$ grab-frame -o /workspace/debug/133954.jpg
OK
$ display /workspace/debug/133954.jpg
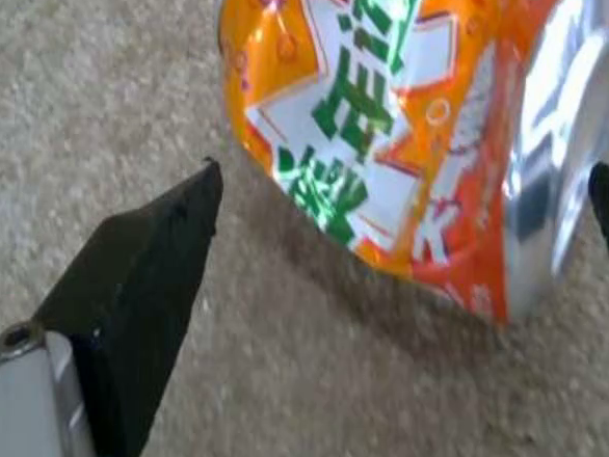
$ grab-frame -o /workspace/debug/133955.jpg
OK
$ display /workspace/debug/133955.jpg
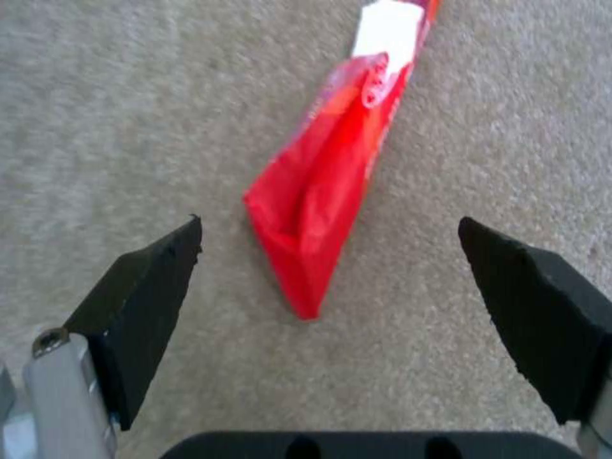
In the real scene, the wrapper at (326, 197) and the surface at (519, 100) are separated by 16.1 centimetres, point to point.
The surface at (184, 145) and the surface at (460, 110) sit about 19.8 centimetres from each other.
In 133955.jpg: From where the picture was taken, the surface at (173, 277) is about 9.6 centimetres away.
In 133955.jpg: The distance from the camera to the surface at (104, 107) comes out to 22.9 centimetres.
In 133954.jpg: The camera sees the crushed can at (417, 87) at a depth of 12.5 centimetres.
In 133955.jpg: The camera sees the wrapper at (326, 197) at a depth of 16.2 centimetres.
